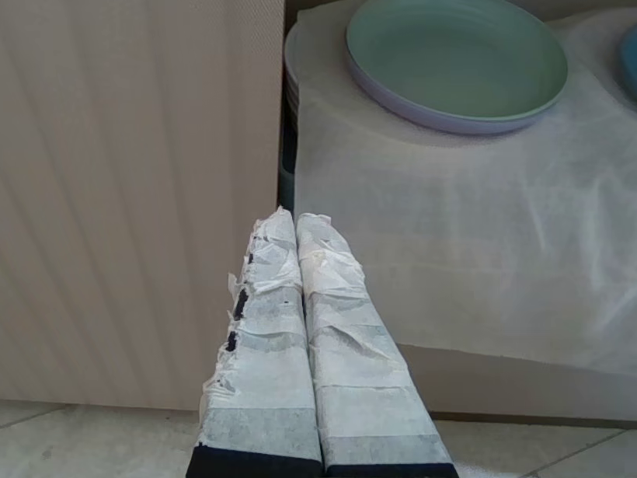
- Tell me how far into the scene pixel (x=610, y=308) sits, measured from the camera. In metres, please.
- about 0.484m
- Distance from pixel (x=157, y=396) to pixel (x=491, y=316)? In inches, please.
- about 16.0in
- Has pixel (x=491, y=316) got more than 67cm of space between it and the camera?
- no
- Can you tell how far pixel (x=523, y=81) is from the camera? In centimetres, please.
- about 47.7cm
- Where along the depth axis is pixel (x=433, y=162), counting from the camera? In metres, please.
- about 0.414m
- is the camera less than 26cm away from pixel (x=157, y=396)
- no
